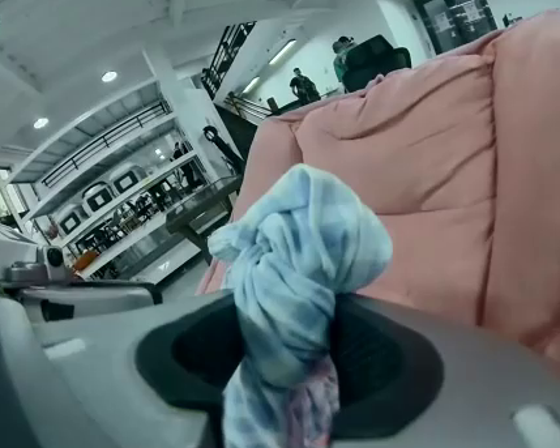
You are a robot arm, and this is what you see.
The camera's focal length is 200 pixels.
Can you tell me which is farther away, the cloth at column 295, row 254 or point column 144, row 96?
point column 144, row 96
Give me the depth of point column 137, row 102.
about 5.5 feet
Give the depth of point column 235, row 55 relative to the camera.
about 11.7 feet
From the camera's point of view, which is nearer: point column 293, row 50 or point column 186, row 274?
point column 186, row 274
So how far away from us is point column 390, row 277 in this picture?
about 1.0 feet
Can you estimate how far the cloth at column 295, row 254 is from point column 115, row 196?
about 7.4 feet
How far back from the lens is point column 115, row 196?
about 5.3 feet
